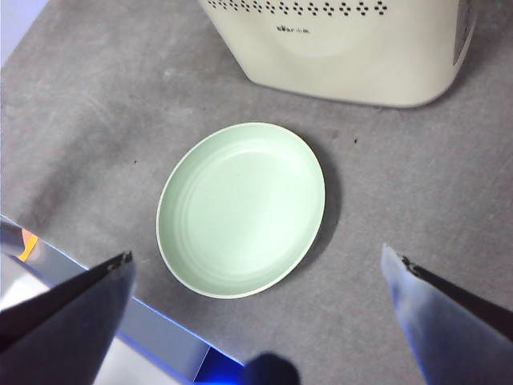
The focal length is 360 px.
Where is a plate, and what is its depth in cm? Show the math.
Position in the image: (241, 204)
Edges: (174, 276), (306, 144)
Size in the image = √((306 - 174)² + (276 - 144)²) = 187 px
Actual size ≈ 19.6 cm
Depth = focal length · actual size / size in the image = 360 · 19.6 / 187 = 37.7 cm
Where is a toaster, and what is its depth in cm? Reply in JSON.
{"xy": [387, 52], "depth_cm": 29.9}
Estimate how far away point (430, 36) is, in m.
0.28
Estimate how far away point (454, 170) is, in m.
0.34
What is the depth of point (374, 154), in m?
0.38
